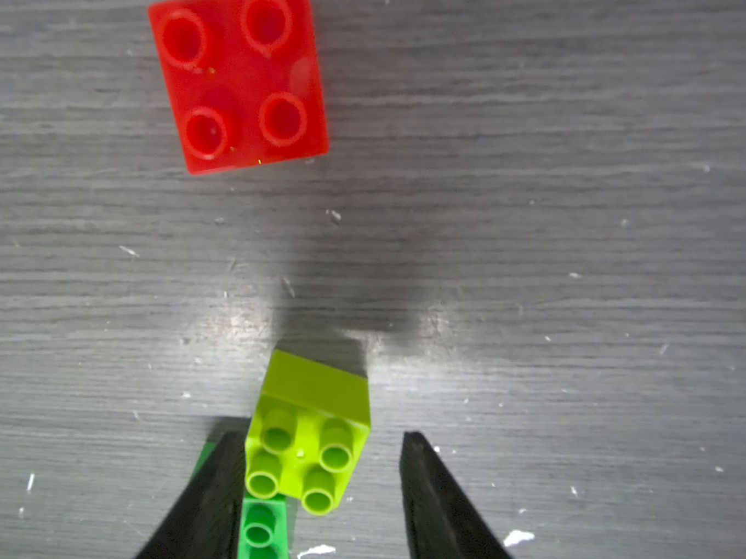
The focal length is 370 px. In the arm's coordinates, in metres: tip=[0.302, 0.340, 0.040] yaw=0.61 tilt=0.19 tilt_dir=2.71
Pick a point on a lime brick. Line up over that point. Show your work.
Lime brick: pixel (308, 449)
Going straight down, the gripper lands at: (337, 431)
Error right in the image ≈ -0.008 m
Error up in the image ≈ -0.006 m
Image right, in the arm's axes = (cos(yaw), sin(yaw)) = (cos(0.61), sin(0.61)) = (0.820, 0.573)
Image up, in the arm's axes = (-sin(yaw), cos(yaw)) = (-0.573, 0.820)
Move = error right * image right + error up * image up = -0.008 * (0.820, 0.573) + (-0.006) * (-0.573, 0.820) = (-0.003, -0.010) m
New position = tip + move = (0.302, 0.340) + (-0.003, -0.010) = (0.299, 0.330) m
Length of the move = sqrt((-0.003)^2 + (-0.010)^2) = 0.010 m
Lined up to begin with (within 0.02 m)? 0.010 < 0.02, so yes
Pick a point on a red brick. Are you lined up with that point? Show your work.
Red brick: pixel (239, 73)
Going straight down, the gripper lands at: (337, 431)
Error right in the image ≈ -0.020 m
Error up in the image ≈ 0.085 m
Image right, in the arm's axes = (cos(yaw), sin(yaw)) = (cos(0.61), sin(0.61)) = (0.820, 0.573)
Image up, in the arm's axes = (-sin(yaw), cos(yaw)) = (-0.573, 0.820)
Move = error right * image right + error up * image up = -0.020 * (0.820, 0.573) + 0.085 * (-0.573, 0.820) = (-0.065, 0.058) m
New position = tip + move = (0.302, 0.340) + (-0.065, 0.058) = (0.237, 0.398) m
Length of the move = sqrt((-0.065)^2 + 0.058^2) = 0.087 m
Lined up (within 0.02 m)? 0.087 >= 0.02, so no
